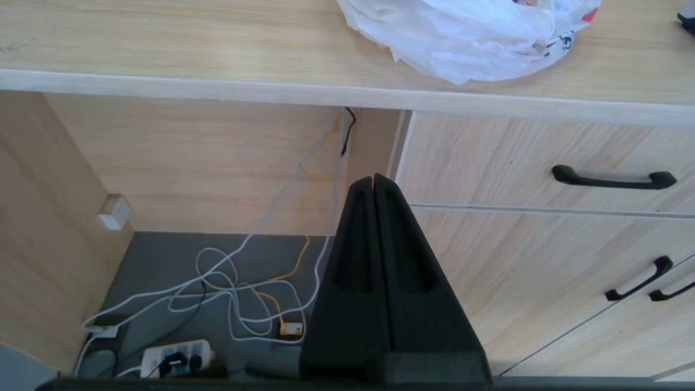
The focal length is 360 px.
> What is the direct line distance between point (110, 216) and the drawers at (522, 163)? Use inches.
approx. 45.0 inches
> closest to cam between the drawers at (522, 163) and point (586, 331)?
the drawers at (522, 163)
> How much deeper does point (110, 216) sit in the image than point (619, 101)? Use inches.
approx. 29.8 inches
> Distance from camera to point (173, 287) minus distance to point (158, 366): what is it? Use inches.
approx. 6.4 inches
